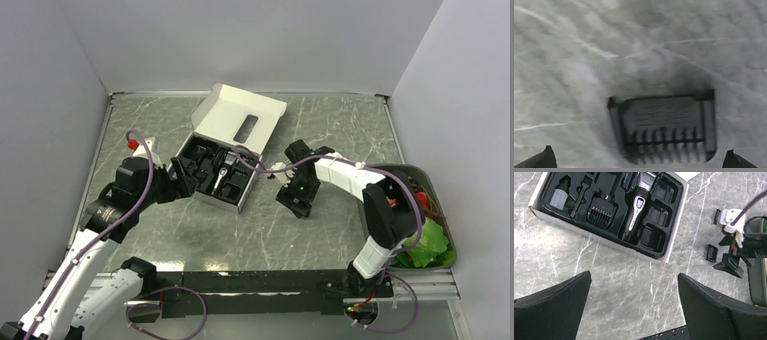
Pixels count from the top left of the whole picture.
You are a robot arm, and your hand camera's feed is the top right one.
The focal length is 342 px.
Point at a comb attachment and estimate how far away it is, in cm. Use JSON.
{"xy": [663, 127], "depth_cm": 16.3}
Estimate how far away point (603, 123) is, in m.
0.17
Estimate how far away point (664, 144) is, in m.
0.17
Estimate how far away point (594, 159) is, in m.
0.19
